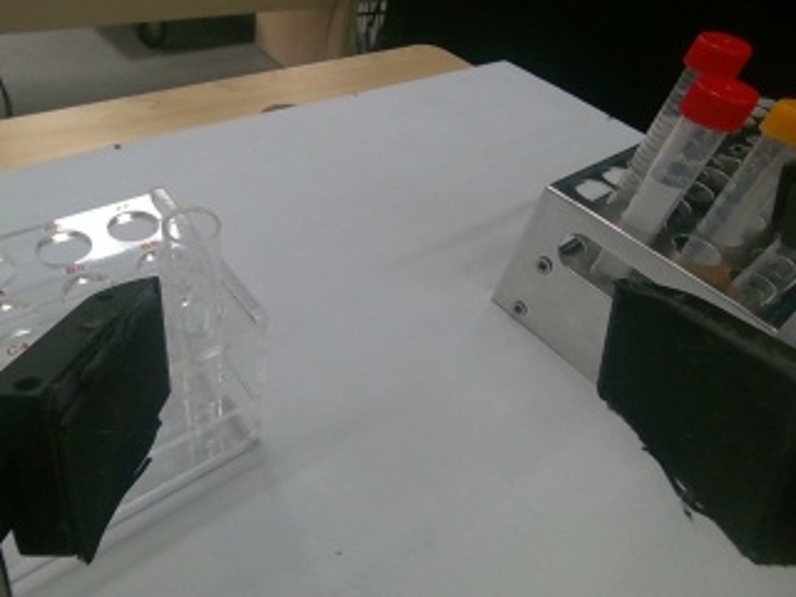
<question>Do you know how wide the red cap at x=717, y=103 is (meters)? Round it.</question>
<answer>Just about 0.02 meters.</answer>
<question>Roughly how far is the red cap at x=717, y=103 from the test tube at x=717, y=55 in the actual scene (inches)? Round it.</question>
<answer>Around 2 inches, point to point.</answer>
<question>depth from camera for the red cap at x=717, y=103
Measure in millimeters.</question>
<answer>Roughly 181 millimeters.</answer>
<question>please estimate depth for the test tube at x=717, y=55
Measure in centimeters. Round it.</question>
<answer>The test tube at x=717, y=55 sits about 22 centimeters away.</answer>
